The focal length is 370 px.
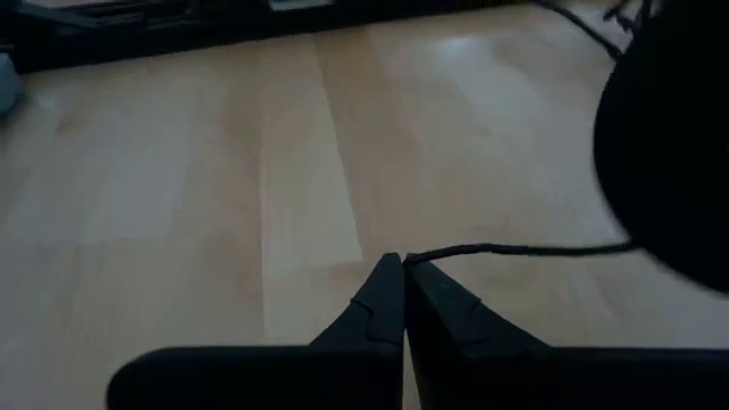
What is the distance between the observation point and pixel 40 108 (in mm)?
251

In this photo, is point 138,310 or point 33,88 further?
point 33,88

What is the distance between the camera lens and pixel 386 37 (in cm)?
29.5

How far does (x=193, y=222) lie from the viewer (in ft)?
0.58

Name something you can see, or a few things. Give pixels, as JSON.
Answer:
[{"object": "cord", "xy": [489, 248]}]

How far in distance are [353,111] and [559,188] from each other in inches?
4.90

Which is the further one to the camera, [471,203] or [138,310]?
[471,203]

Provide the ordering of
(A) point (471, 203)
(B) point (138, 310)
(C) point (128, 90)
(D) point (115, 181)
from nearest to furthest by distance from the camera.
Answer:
(B) point (138, 310) → (A) point (471, 203) → (D) point (115, 181) → (C) point (128, 90)

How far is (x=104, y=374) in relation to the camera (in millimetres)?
132

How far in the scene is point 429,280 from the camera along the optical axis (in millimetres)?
85

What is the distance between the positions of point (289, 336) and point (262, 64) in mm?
213

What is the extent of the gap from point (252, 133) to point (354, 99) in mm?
68

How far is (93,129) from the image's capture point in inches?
9.13

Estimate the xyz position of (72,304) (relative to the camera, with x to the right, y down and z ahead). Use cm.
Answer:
(-12.1, 4.0, 15.1)

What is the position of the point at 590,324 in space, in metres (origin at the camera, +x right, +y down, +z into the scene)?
(0.082, 0.043, 0.134)

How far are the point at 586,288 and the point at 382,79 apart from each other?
179 millimetres

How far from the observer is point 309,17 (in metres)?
0.30

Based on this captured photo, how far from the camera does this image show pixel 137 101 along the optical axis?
25.1 centimetres
